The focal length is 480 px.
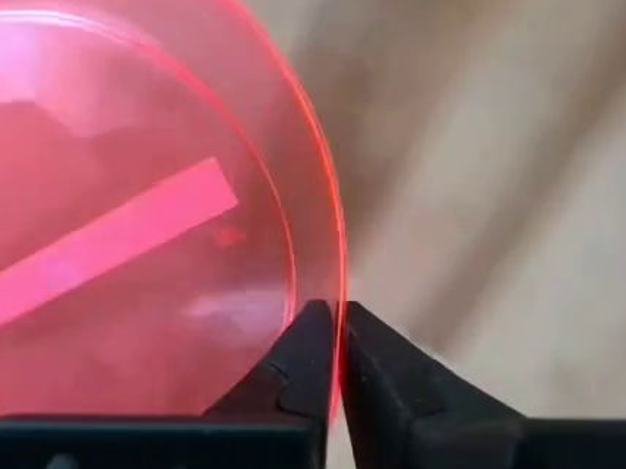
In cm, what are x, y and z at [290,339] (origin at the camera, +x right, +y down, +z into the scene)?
(-0.4, 1.8, 8.1)

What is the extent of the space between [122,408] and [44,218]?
58mm

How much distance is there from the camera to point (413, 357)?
0.076 meters

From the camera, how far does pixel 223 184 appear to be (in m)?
0.124

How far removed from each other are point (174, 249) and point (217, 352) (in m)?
0.032

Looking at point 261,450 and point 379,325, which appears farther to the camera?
point 379,325

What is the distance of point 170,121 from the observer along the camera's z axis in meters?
0.121

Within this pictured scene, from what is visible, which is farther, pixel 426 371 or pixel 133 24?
pixel 133 24

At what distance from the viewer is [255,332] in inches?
5.17

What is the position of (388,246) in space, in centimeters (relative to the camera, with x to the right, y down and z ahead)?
(2.1, 0.3, 13.5)

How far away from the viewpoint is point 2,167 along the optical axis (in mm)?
118

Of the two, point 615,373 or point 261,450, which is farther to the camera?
point 615,373

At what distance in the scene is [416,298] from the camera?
0.461 feet

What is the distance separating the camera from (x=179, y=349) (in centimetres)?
13.1

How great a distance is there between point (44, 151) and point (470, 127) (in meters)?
0.111

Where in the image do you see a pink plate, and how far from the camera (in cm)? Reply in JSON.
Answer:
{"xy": [73, 237], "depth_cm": 12.3}

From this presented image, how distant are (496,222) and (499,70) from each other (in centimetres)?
4.1

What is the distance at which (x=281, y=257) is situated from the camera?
5.11 inches
